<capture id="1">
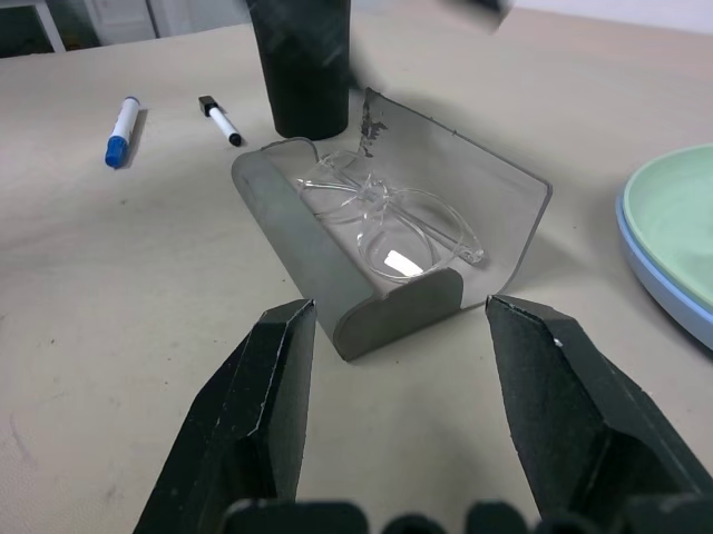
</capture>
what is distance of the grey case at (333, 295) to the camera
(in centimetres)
16.6 cm, roughly.
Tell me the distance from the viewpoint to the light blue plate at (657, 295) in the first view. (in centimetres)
16.9 cm.
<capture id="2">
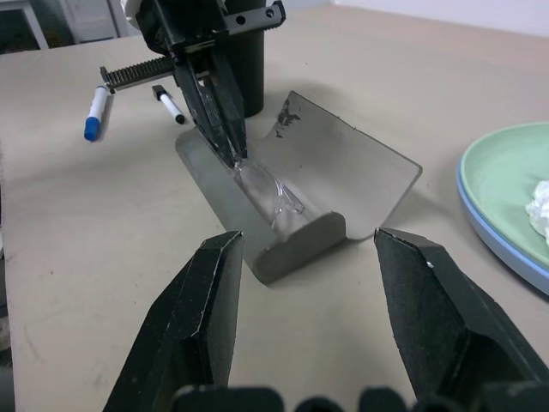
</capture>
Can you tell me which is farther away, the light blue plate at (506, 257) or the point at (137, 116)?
The point at (137, 116).
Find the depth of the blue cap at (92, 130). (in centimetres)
Roughly 31.4 cm from the viewpoint.
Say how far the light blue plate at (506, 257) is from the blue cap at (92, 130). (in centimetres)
The distance is about 33.5 cm.
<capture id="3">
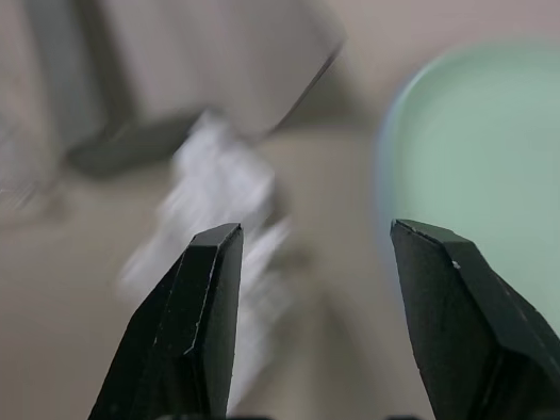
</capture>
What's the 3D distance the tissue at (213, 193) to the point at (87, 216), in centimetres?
4.5 cm
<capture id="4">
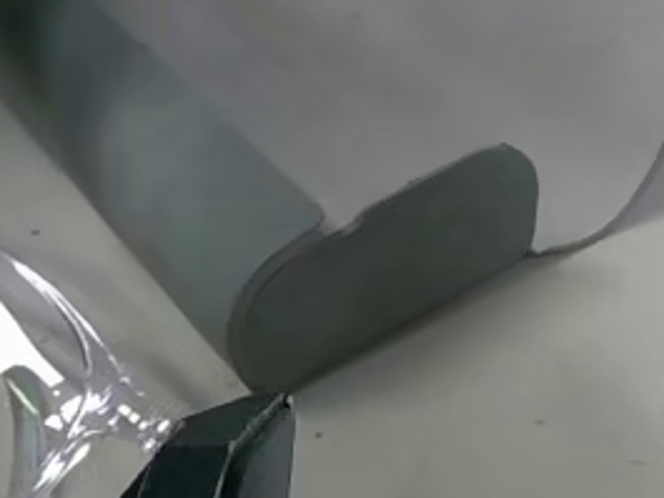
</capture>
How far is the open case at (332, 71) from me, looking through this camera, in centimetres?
Roughly 21.3 cm from the viewpoint.
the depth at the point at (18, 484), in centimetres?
13.7 cm from the camera.
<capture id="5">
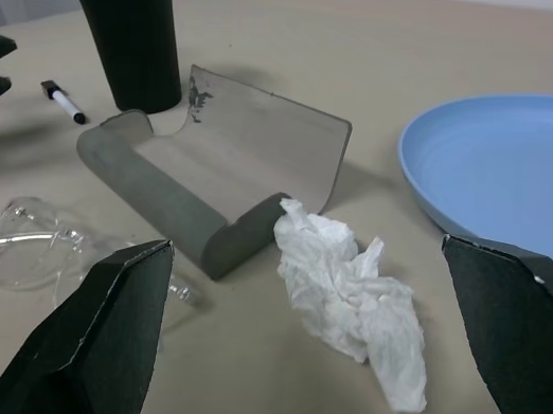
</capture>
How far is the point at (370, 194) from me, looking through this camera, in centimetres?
24.0 cm from the camera.
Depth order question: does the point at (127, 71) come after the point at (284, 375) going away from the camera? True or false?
True.
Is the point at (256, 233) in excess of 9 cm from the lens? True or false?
True.
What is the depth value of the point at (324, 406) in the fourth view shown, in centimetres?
I'd say 14.5 cm.
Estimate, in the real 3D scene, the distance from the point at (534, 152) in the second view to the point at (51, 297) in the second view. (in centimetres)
It comes to 32.6 cm.
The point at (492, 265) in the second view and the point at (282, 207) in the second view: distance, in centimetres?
Around 12.1 cm.
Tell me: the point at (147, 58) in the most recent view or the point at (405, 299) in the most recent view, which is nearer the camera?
Pretty sure it's the point at (405, 299) in the most recent view.
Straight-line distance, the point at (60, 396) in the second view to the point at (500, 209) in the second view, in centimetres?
Roughly 25.1 cm in a straight line.
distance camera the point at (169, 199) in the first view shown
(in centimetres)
Estimated at 26.8 cm.
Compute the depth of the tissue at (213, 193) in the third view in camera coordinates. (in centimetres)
The camera is 15.5 cm from the tissue at (213, 193) in the third view.
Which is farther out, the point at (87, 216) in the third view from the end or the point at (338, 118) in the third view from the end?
The point at (338, 118) in the third view from the end is further.
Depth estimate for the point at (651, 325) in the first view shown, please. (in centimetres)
Its depth is about 17.3 cm.
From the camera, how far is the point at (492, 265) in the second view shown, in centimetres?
Maybe 18.2 cm.
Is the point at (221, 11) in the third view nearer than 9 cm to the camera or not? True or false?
False.
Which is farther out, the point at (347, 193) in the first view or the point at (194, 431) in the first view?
The point at (347, 193) in the first view is the more distant one.
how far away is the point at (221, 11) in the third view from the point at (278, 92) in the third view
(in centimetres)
Best guess: 5.4 cm.
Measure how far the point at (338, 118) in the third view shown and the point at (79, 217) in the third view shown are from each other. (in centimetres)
Roughly 11.2 cm.
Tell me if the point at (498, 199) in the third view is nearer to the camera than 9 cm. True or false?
False.
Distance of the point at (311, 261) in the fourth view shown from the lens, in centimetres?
It's about 13.4 cm away.
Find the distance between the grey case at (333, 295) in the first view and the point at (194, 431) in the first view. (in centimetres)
10.4 cm
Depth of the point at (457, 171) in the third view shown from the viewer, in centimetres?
The camera is 18.0 cm from the point at (457, 171) in the third view shown.
